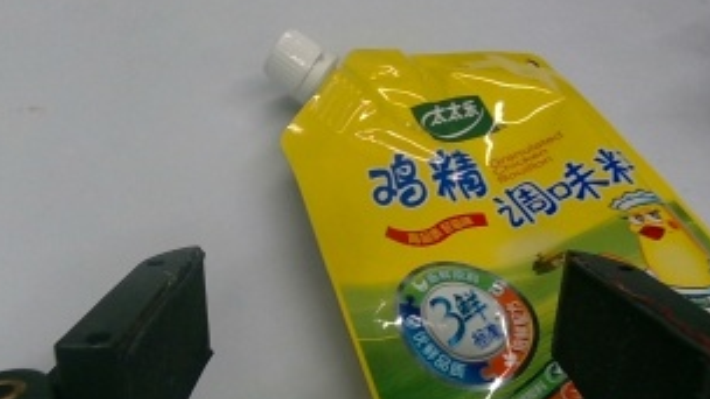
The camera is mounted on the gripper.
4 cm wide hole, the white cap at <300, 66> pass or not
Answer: yes
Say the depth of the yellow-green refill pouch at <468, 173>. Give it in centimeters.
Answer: Relative to the camera, the yellow-green refill pouch at <468, 173> sits at a depth of 18.9 cm.
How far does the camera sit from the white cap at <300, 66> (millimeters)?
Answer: The estimated depth of the white cap at <300, 66> from the camera is 184 mm.
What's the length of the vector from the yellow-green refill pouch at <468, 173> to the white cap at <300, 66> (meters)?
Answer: The vector from the yellow-green refill pouch at <468, 173> to the white cap at <300, 66> has a length of 0.073 m.
